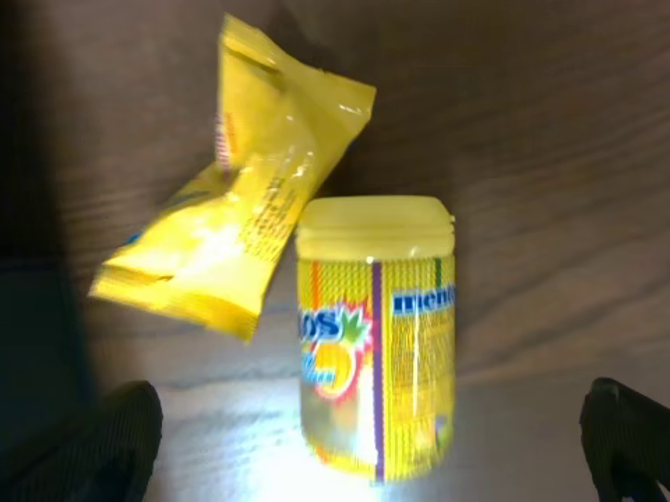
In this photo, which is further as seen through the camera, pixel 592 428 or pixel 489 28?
pixel 489 28

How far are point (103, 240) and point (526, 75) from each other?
19.7 cm

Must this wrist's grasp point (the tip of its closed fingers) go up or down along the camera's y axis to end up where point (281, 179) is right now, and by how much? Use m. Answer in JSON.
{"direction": "up", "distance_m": 0.061}

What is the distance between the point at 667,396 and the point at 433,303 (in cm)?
13.2

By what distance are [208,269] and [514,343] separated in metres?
0.132

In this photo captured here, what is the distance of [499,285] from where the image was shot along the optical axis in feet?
0.629

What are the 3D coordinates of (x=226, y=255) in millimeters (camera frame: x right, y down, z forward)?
(-40, 2, 173)

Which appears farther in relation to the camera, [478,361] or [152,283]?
[478,361]

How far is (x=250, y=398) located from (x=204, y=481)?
1.83 inches

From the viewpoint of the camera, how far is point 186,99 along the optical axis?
0.654ft

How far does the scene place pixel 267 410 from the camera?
8.16 inches

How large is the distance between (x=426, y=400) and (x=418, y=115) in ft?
0.379

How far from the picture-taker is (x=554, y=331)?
19.1cm

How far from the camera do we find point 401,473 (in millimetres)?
141

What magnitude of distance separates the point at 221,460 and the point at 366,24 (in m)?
0.204

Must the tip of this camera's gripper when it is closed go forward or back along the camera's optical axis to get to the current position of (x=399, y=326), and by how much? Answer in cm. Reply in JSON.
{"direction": "forward", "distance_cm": 4.5}

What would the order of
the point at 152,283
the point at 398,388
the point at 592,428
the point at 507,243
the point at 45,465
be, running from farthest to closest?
the point at 507,243, the point at 152,283, the point at 398,388, the point at 592,428, the point at 45,465

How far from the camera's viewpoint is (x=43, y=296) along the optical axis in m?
0.212

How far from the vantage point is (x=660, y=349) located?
0.187 metres

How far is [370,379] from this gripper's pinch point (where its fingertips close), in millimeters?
46

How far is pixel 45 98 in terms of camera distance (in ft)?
0.674

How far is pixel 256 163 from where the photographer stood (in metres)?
0.168

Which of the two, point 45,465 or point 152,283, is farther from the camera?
point 152,283

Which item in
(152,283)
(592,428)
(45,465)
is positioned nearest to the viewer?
(45,465)

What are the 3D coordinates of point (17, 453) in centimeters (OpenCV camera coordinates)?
(-4.4, 2.9, 6.6)

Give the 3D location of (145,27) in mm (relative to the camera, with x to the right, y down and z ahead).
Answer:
(-81, -96, 199)

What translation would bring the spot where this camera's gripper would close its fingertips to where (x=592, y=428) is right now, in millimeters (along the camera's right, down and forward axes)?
(46, 2, -6)
